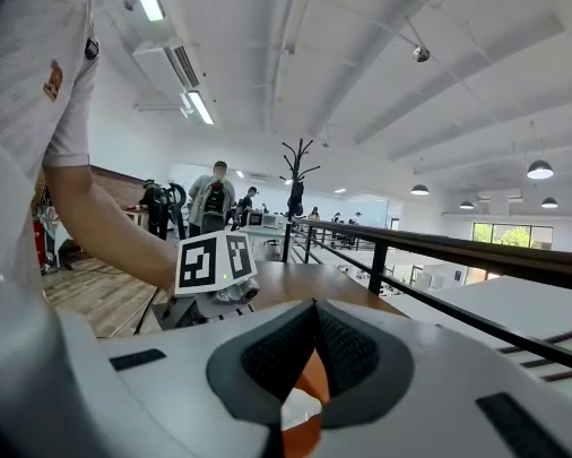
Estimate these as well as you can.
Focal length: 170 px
From the lens, the spot at (296, 69) is about 2.70 m away.
The depth of the spot at (465, 176) is 4.75 m.
Of the spot at (263, 148) and the spot at (429, 245), the one farther from the camera is the spot at (263, 148).
The photo places the spot at (393, 223) at a depth of 6.19 m.
As far as I can tell, the spot at (447, 183) is 5.56 m from the camera.
